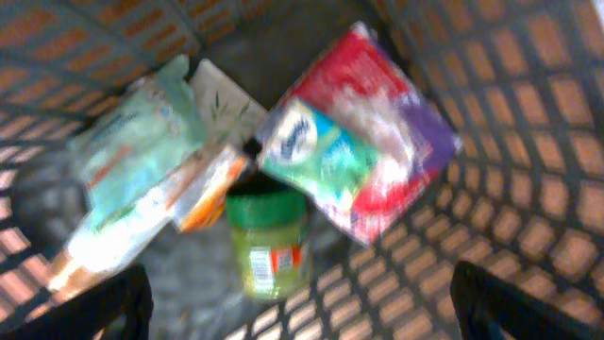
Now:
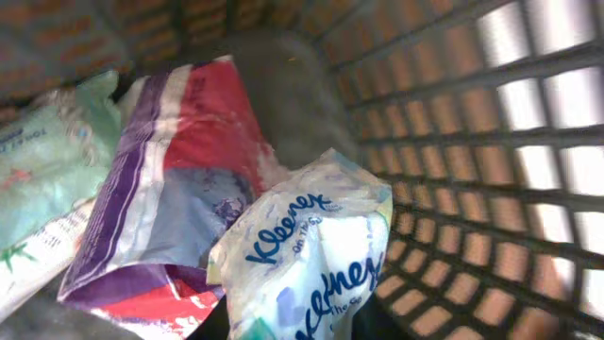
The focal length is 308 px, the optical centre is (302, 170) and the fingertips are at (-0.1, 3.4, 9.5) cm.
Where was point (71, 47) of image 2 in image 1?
[149, 37]
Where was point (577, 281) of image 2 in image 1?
out of view
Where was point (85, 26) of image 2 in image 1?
[158, 16]
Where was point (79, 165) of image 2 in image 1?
[166, 138]
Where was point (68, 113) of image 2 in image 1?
[153, 96]
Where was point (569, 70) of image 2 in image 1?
out of view
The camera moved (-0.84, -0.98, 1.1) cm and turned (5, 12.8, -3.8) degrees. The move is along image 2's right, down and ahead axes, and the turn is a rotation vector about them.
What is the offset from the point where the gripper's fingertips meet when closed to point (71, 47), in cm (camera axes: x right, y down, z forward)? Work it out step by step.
Match in image 1: (149, 37)
Lens distortion: small
Corrected for the turn = (149, 37) rotated by (-5, -12.8, 3.8) degrees = (69, 38)
Disparity in y = 38 - 47 = -9 px, too small to triangulate
Estimated depth ≈ 15.8 cm
Right of the camera ≈ -12.1 cm
Down from the camera ≈ -6.4 cm
Offset = (right, down, depth) - fingertips = (-12.1, -6.4, 15.8) - (-0.1, 3.4, 9.5) = (-12.0, -9.8, 6.3) cm
Between the fingers? no
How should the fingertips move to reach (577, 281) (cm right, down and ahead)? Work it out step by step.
Match in image 1: out of view, so can't triangulate
Estimated depth ≈ 16.3 cm
Right of the camera ≈ 14.8 cm
Down from the camera ≈ 6.0 cm
Offset = (right, down, depth) - fingertips = (14.8, 6.0, 16.3) - (-0.1, 3.4, 9.5) = (14.9, 2.6, 6.8) cm
Between the fingers? no
